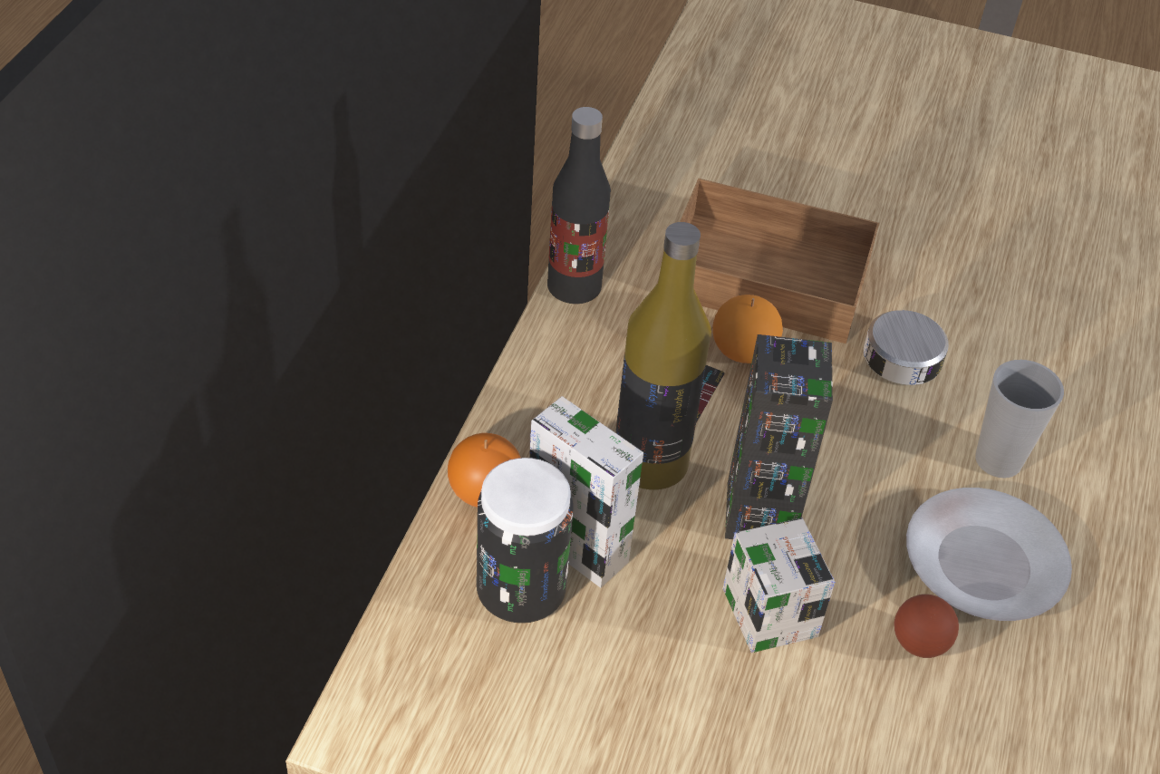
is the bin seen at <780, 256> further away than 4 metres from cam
No.
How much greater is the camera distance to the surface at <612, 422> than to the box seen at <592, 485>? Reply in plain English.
Approximately 0.2 metres.
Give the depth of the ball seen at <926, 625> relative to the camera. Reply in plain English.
Somewhere near 1.4 metres.
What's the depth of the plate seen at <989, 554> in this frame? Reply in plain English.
That's 1.5 metres.
